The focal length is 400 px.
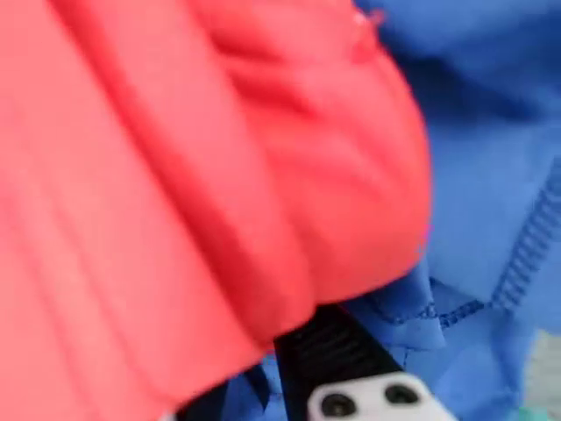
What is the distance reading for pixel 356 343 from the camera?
91mm

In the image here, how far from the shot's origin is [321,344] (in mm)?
92

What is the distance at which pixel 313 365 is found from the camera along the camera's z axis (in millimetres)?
86

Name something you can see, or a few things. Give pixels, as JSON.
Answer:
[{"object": "red shirt", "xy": [175, 176]}]

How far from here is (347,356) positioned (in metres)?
0.087

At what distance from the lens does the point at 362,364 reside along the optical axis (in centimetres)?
8.5
